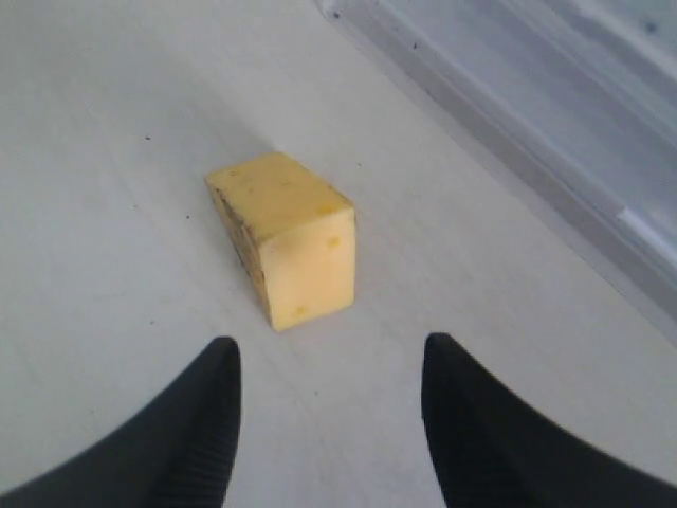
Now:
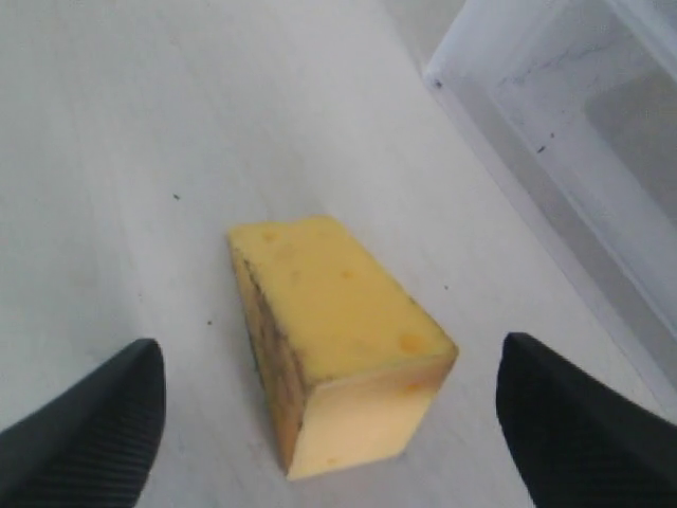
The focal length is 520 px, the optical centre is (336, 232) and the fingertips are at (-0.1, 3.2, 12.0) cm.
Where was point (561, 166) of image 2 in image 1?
[431, 55]
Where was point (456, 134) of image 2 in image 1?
[354, 51]
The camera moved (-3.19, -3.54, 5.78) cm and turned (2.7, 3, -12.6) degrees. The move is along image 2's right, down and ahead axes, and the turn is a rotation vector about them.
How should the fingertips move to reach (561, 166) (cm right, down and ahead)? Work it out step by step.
In image 1: (431, 55)
Lens distortion: small
With the camera's turn undone = (431, 55) rotated by (-2.7, -3, 12.6) degrees = (435, 105)
Shift in x = 435 − 561 = -126 px
Pixels from centre = 435 − 336 = 99 px
Depth = (focal length × move right − pixels from centre × move ahead) ÷ shift = (520 × (-3.19) − 99 × 5.78) ÷ (-126) = (-1658.8 − 572.22) ÷ (-126) = -2231.02 ÷ (-126) = 17.7 cm
Right of the camera = (x − centre x) × depth ÷ focal length = (561 − 336) × 17.7 ÷ 520 = 7.7 cm
Down from the camera = (y − centre y) × depth ÷ focal length = (166 − 232) × 17.7 ÷ 520 = -2.2 cm
From the fingertips = (right, down, depth) − fingertips = (7.7, -2.2, 17.7) − (-0.1, 3.2, 12.0) = (7.8, -5.4, 5.7) cm
Between the fingers? no
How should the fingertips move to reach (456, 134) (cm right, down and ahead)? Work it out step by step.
In image 1: (354, 51)
Lens distortion: small
With the camera's turn undone = (354, 51) rotated by (-2.7, -3, 12.6) degrees = (363, 83)
Shift in x = 363 − 456 = -93 px
Pixels from centre = 363 − 336 = 27 px
Depth = (focal length × move right − pixels from centre × move ahead) ÷ shift = (520 × (-3.19) − 27 × 5.78) ÷ (-93) = (-1658.8 − 156.06) ÷ (-93) = -1814.86 ÷ (-93) = 19.5 cm
Right of the camera = (x − centre x) × depth ÷ focal length = (456 − 336) × 19.5 ÷ 520 = 4.5 cm
Down from the camera = (y − centre y) × depth ÷ focal length = (134 − 232) × 19.5 ÷ 520 = -3.7 cm
From the fingertips = (right, down, depth) − fingertips = (4.5, -3.7, 19.5) − (-0.1, 3.2, 12.0) = (4.6, -6.9, 7.5) cm
Between the fingers? no
